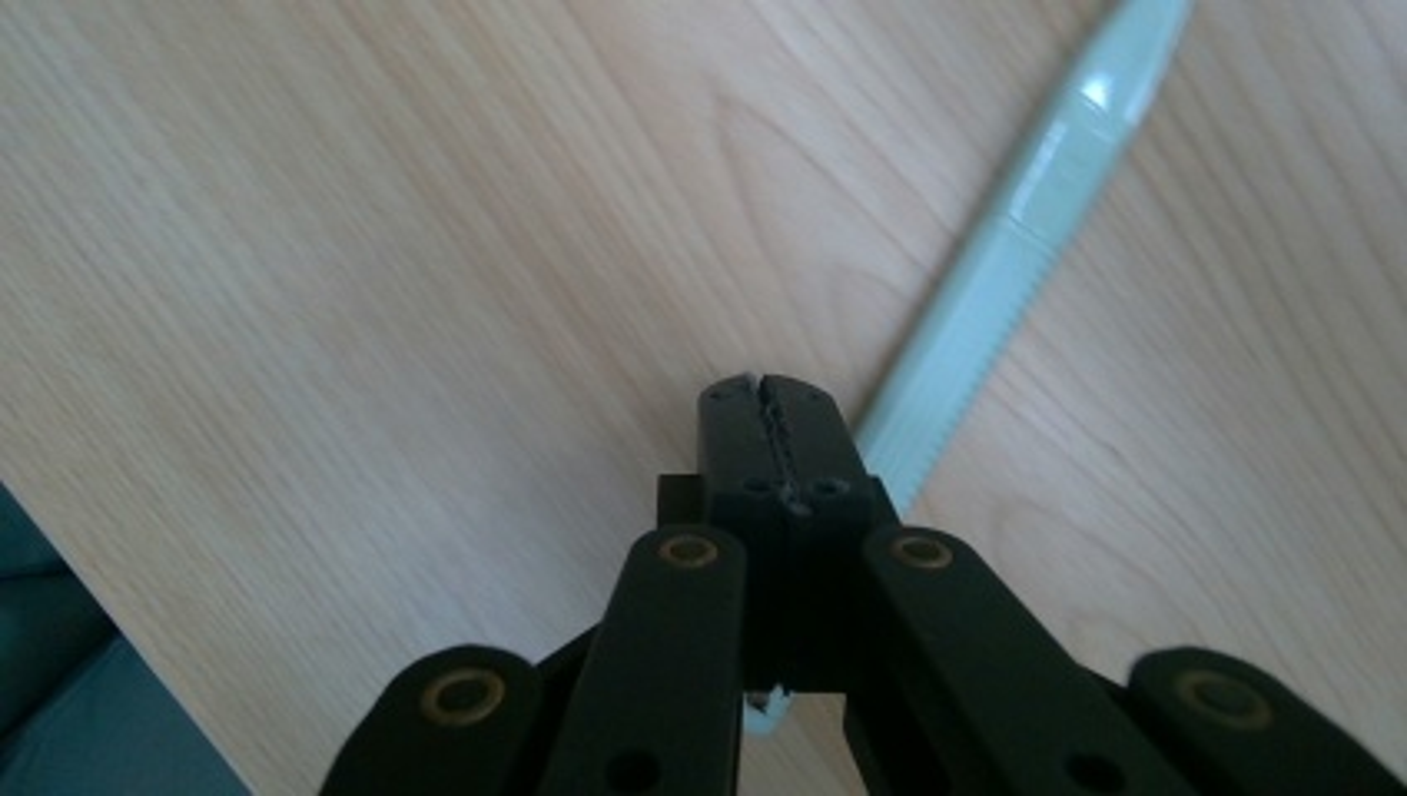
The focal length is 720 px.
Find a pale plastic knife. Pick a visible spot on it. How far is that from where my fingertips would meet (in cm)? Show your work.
Where the fingertips would meet: pixel (759, 439), depth ≈ 11.2 cm
Pale plastic knife: pixel (1010, 217), depth ≈ 12.7 cm
Ahead = object depth − fingertip depth = 12.7 − 11.2 = 1.5 cm
Right of the fingertips ≈ 4.6 cm
Down from the fingertips ≈ -3.8 cm
Total distance = √(ahead² + right² + down²) = √(1.5² + 4.6² + (-3.8)²) = 6.2 cm
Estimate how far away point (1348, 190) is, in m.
0.13
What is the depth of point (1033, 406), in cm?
13.6
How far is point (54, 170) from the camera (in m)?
0.13
